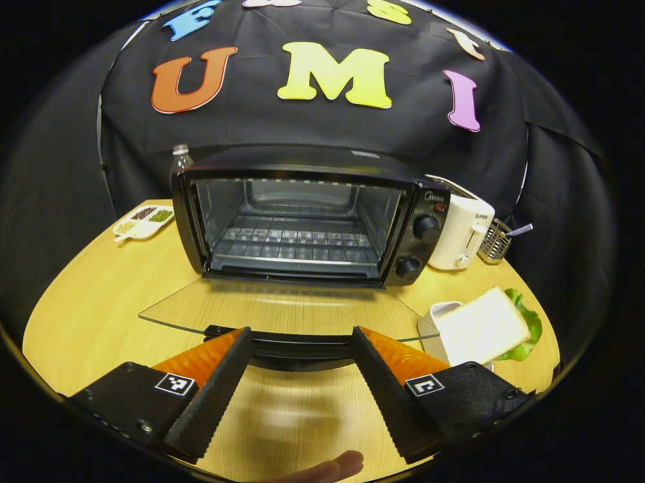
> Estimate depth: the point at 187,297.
The camera depth at the point at 187,297 is 25.4 cm.
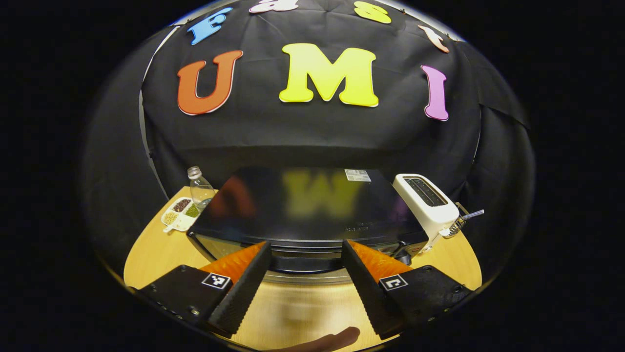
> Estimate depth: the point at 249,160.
The camera depth at the point at 249,160 is 51.9 cm.
